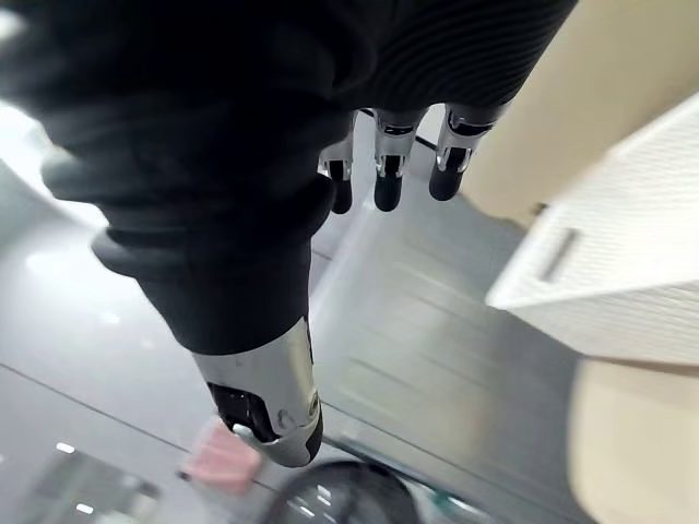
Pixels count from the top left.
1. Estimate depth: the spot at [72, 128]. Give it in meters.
0.043 meters
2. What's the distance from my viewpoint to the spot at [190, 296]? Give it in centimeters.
6.3 centimeters
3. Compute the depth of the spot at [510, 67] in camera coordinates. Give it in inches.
3.0 inches
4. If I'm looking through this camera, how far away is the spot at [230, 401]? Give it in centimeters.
8.0 centimeters
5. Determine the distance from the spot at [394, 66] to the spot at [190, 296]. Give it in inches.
2.4 inches
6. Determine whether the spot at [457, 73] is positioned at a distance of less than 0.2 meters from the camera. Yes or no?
Yes
